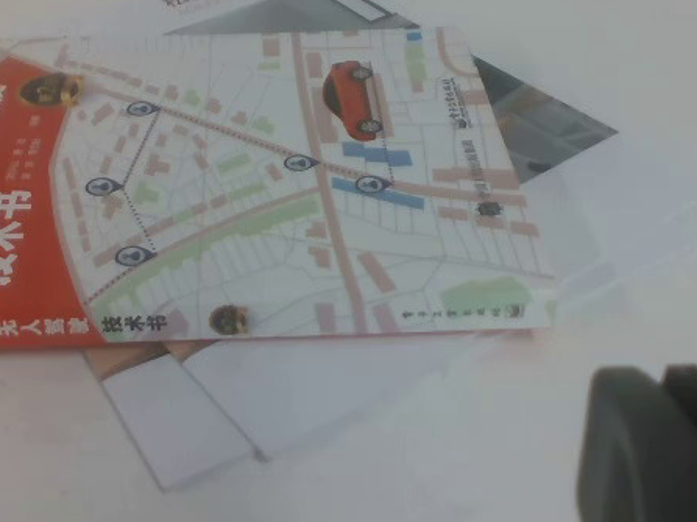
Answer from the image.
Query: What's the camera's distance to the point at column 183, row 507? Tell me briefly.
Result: The camera sees the point at column 183, row 507 at a depth of 25.8 centimetres.
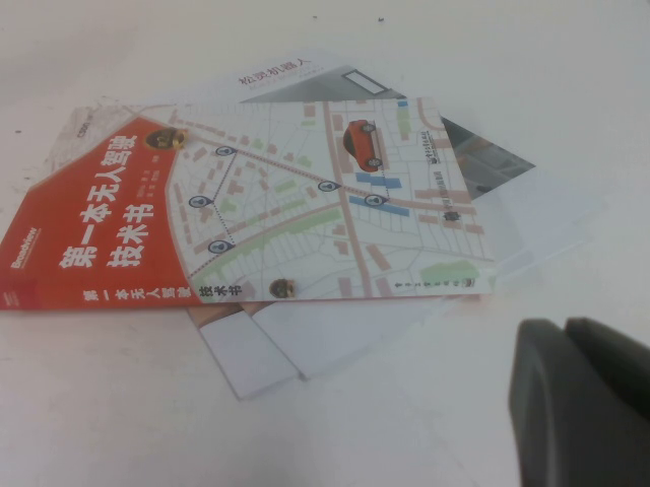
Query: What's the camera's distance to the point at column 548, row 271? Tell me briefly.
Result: The camera sees the point at column 548, row 271 at a depth of 32.1 centimetres.
